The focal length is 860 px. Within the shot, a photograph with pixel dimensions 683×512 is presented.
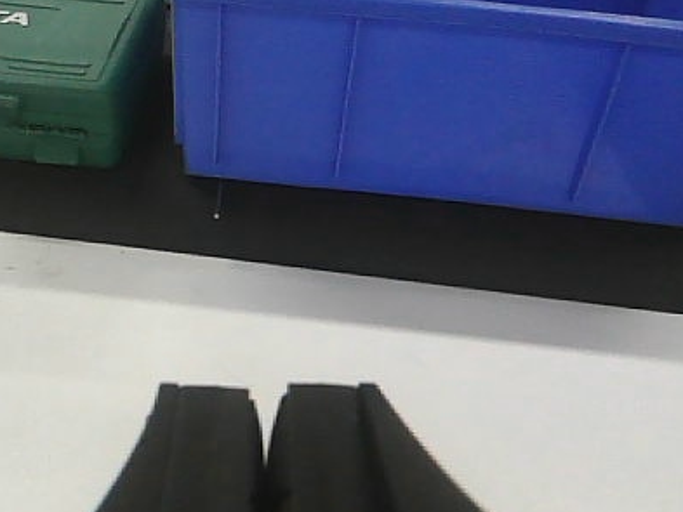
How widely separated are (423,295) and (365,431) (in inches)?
22.27

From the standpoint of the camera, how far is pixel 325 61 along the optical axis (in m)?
0.628

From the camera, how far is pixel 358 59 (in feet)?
2.051

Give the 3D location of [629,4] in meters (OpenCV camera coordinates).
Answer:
(0.297, -0.262, 0.912)

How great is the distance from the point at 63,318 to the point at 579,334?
374 millimetres

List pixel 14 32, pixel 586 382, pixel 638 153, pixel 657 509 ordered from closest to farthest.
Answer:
pixel 657 509
pixel 586 382
pixel 638 153
pixel 14 32

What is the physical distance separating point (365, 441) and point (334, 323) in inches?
20.68

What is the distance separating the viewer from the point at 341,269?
678 millimetres

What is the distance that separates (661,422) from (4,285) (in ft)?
1.524

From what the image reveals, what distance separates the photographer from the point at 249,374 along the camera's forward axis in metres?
0.577

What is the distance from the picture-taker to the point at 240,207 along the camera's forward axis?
68.7cm

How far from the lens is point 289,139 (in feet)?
2.197

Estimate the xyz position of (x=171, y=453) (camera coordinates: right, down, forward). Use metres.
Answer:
(-0.019, 0.022, 0.097)

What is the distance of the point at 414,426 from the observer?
0.559 meters

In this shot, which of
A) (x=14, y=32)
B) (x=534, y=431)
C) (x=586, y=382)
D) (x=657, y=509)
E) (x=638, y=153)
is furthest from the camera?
(x=14, y=32)

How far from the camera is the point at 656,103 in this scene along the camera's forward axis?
63.9 centimetres

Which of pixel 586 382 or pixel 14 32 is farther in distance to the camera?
pixel 14 32

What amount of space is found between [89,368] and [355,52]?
29.0 cm

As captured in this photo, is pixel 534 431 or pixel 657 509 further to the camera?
pixel 534 431

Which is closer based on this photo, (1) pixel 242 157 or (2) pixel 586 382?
(2) pixel 586 382

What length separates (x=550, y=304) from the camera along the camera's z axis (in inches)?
26.67

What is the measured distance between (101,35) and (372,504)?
0.699 meters

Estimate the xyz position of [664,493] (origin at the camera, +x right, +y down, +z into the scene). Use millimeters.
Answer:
(192, 142, 543)
